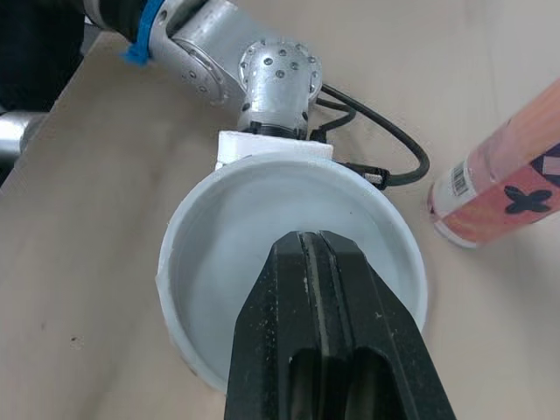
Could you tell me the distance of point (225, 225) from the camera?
10.3 centimetres

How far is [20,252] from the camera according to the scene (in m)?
0.207

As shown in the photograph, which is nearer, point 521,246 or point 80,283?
point 80,283

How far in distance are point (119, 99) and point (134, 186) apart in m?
0.078

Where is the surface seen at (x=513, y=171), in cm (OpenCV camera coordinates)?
(14.0, -2.4, 20.4)

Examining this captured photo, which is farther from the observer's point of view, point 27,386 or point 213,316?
point 27,386

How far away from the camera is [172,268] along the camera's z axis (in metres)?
0.093

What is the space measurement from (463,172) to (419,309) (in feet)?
0.612

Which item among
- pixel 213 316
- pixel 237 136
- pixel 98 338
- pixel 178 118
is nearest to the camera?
pixel 213 316

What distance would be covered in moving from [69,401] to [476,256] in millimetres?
292

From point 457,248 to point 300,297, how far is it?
9.81 inches

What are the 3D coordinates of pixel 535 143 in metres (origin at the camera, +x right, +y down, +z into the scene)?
(0.143, -0.038, 0.188)

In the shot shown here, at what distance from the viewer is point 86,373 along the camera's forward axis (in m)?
0.188

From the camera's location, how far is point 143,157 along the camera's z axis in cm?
24.8

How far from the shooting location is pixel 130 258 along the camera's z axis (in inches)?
8.58

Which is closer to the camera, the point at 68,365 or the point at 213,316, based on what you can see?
the point at 213,316

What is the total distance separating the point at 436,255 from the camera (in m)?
0.265

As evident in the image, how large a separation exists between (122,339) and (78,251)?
63 mm

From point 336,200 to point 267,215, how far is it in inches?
0.86

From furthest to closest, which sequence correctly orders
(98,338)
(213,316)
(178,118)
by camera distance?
(178,118) → (98,338) → (213,316)

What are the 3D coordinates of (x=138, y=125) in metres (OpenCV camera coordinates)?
(-0.108, -0.065, 0.258)

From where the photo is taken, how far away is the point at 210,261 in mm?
101

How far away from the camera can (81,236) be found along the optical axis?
0.218m
